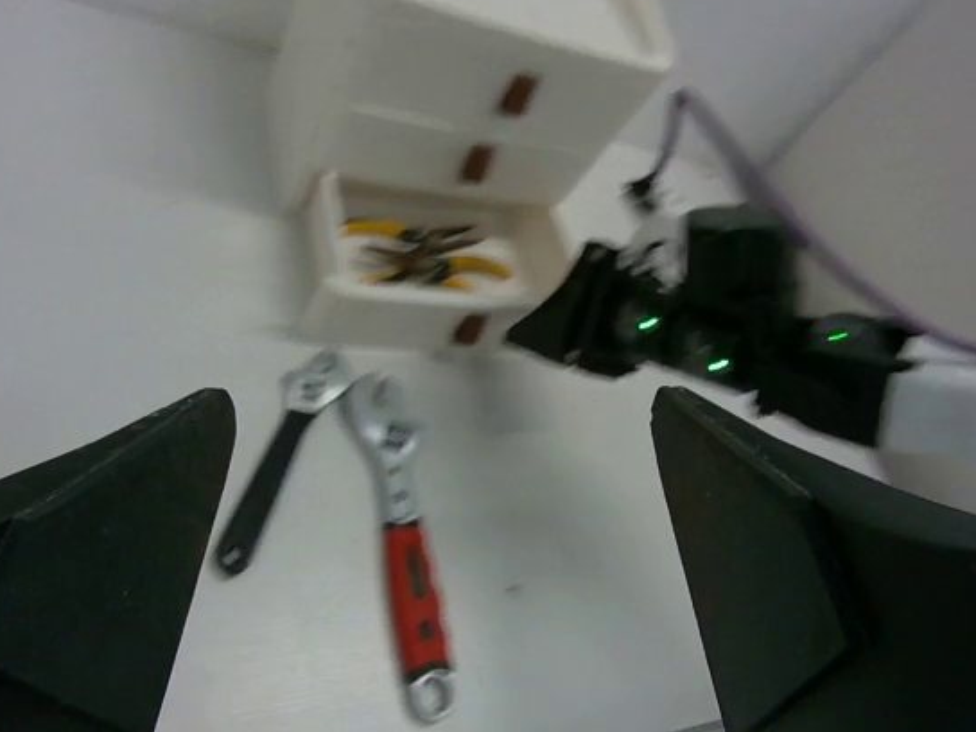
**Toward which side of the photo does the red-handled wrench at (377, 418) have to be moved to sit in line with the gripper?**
right

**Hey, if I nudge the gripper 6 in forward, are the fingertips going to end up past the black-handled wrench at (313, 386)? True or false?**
false

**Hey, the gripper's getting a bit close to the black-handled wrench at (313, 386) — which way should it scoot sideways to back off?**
right

